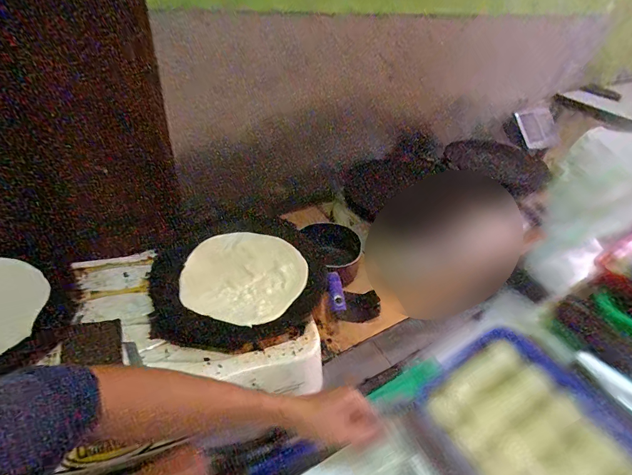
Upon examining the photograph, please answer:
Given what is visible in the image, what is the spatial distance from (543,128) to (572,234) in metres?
0.471

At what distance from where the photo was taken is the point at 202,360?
2.007 feet

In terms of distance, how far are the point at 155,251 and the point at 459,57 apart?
1063mm

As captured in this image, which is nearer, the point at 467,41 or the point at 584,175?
the point at 467,41

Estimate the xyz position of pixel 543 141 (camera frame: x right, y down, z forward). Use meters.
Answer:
(0.873, -0.366, 1.397)

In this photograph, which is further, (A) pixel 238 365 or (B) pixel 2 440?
(A) pixel 238 365

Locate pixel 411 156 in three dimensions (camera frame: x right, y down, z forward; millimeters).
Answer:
(266, -224, 1014)

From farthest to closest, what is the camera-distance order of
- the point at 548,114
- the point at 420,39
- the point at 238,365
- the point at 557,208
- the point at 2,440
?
the point at 557,208 > the point at 548,114 > the point at 420,39 > the point at 238,365 > the point at 2,440

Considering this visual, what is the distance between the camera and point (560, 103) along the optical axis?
136.1cm

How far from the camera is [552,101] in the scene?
53.71 inches

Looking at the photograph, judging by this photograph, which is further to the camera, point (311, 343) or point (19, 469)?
point (311, 343)

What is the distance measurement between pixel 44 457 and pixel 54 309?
0.350m

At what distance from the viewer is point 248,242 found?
769 mm

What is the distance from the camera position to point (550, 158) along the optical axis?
1453 millimetres

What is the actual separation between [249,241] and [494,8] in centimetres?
100.8

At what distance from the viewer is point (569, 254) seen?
1467 millimetres

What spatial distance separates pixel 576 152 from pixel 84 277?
1675 mm

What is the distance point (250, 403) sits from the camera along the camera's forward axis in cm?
43.7

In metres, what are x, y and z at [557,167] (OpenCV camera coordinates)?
(0.974, -0.283, 1.466)

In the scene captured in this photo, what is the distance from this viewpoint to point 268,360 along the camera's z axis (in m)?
0.606

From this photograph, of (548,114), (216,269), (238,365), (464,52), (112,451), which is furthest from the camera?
(548,114)

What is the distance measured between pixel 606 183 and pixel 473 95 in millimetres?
650

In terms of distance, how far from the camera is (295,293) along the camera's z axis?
67.9cm
